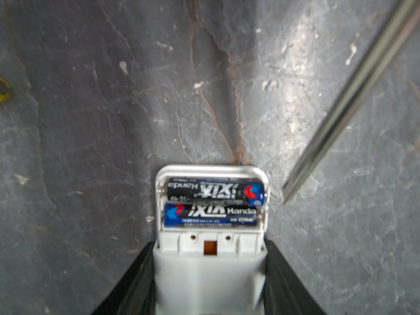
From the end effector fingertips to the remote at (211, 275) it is 16 mm.
